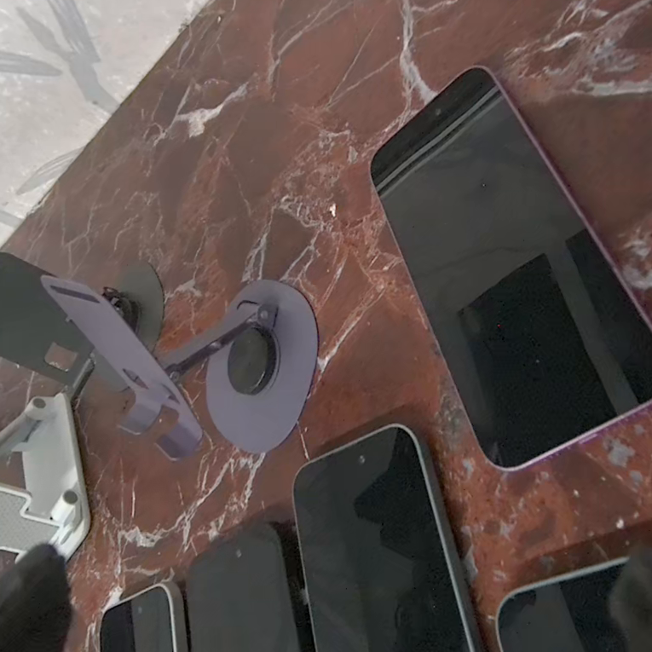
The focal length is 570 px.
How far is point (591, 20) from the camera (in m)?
0.234
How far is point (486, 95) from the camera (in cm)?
24.5
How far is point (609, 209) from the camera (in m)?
0.209
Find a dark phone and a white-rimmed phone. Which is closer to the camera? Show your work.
Dark phone: at (553, 351), depth ≈ 20.2 cm
White-rimmed phone: at (564, 649), depth ≈ 17.6 cm
Compare the depths: 17.6 < 20.2
Closer: white-rimmed phone
